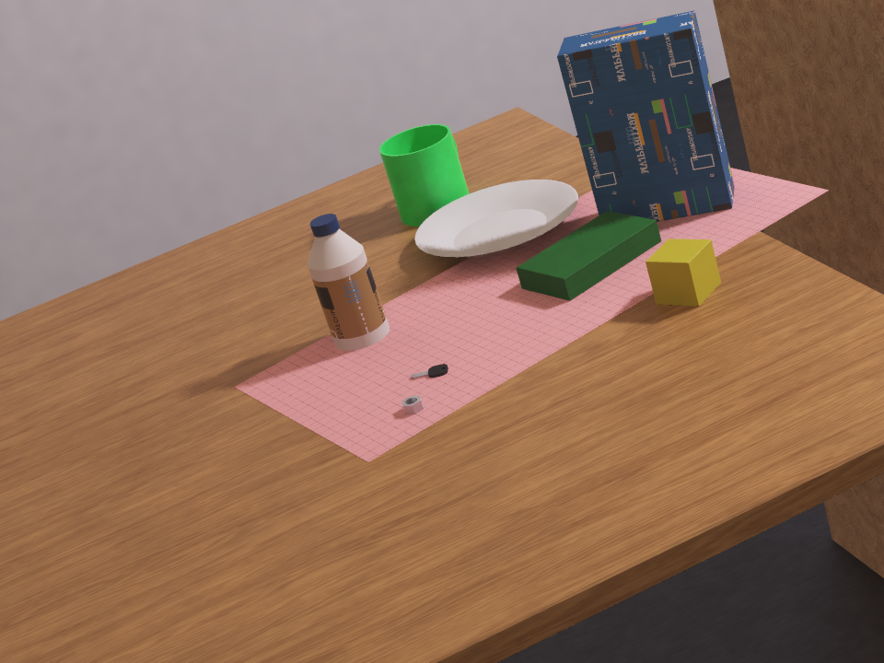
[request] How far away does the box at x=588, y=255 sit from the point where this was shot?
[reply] 6.4 ft
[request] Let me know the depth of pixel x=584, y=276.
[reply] 6.3 ft
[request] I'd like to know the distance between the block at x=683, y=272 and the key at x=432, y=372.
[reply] 0.9 ft
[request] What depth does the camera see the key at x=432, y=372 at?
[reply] 6.1 ft
